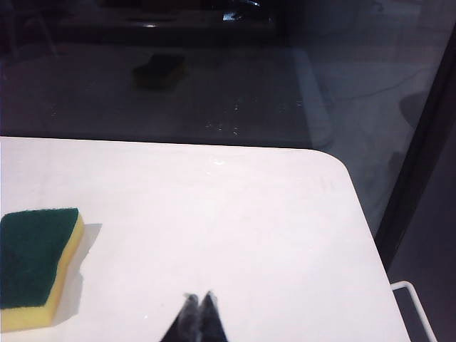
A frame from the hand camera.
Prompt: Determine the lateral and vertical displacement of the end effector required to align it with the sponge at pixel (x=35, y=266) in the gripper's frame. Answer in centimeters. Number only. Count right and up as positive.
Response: [-15.3, -12.2]

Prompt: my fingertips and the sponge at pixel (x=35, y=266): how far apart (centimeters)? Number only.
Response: 22.9

